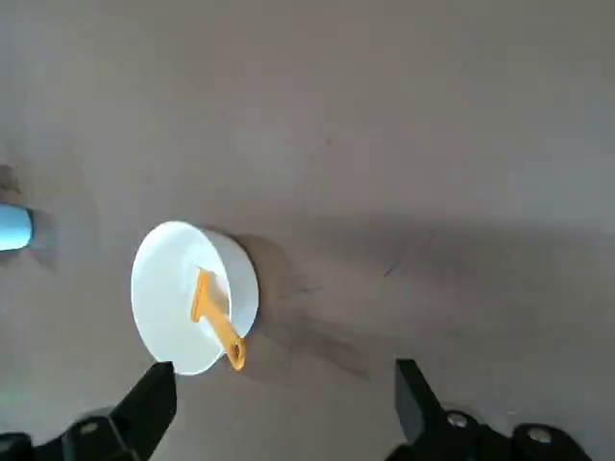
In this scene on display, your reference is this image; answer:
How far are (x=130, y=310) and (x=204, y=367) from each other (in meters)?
0.154

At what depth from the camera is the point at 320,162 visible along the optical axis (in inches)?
10.57

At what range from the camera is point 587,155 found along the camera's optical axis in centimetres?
18.7

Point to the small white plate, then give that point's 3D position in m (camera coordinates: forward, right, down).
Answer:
(188, 296), at (0.331, -0.107, 0.057)

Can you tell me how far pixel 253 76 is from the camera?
0.299 metres

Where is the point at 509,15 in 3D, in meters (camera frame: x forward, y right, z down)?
(0.204, 0.111, -0.119)

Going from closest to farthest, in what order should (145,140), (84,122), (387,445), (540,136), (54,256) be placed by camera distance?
(540,136), (387,445), (145,140), (84,122), (54,256)

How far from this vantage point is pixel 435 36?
224 mm

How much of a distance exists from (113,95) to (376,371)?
381 mm

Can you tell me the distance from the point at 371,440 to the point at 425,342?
0.083 metres

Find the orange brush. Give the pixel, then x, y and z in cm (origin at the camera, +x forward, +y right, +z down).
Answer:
(216, 321), at (27.4, -6.8, 6.6)

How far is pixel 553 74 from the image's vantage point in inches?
7.62

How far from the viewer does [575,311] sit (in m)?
0.192

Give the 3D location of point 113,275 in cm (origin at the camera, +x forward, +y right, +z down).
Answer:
(40.8, -21.5, 4.8)

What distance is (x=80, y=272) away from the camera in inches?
17.52

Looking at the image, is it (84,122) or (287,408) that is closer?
(287,408)

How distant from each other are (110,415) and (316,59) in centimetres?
24.8

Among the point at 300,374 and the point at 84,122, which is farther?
the point at 84,122

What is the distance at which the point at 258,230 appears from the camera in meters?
0.300
